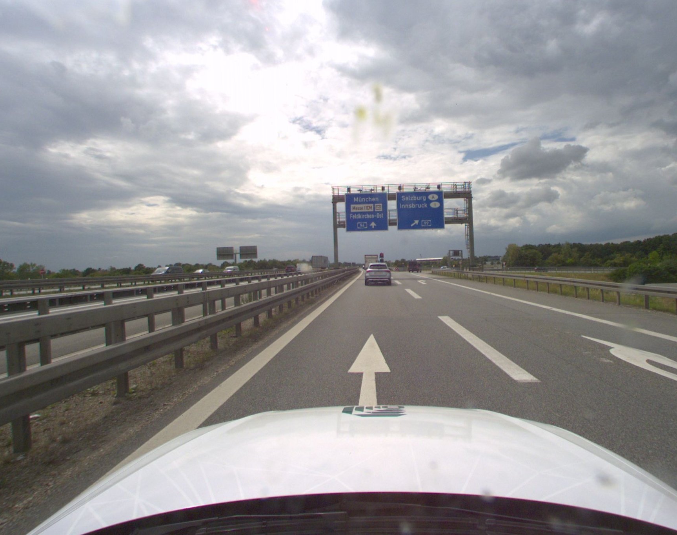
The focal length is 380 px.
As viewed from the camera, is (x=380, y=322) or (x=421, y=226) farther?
(x=421, y=226)

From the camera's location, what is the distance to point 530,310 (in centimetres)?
1127

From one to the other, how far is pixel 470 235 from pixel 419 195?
7.18 metres

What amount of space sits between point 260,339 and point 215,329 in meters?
1.53

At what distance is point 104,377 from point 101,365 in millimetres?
147

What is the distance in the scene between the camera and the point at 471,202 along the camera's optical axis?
4158 centimetres

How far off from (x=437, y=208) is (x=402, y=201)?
4017mm

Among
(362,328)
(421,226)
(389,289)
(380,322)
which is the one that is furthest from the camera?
(421,226)

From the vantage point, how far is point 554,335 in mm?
7392

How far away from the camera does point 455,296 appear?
56.1 feet

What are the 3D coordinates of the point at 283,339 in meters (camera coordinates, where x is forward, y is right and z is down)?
(8.10, -1.11, 1.48)

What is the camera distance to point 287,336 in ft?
26.8

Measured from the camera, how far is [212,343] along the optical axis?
24.6 ft

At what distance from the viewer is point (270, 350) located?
7088mm

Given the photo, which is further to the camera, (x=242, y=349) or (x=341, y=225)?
(x=341, y=225)

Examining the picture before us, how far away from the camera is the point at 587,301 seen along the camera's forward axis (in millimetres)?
13745

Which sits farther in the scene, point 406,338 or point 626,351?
point 406,338

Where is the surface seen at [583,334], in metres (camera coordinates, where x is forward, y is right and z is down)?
(7.33, 4.96, 1.34)

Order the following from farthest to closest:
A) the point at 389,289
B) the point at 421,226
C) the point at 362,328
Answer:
the point at 421,226
the point at 389,289
the point at 362,328

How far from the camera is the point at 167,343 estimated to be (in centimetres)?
521

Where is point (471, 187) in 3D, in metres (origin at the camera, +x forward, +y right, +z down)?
(41.63, 15.08, -8.96)

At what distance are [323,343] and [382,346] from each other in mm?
1162

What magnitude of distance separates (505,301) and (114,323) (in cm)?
1305
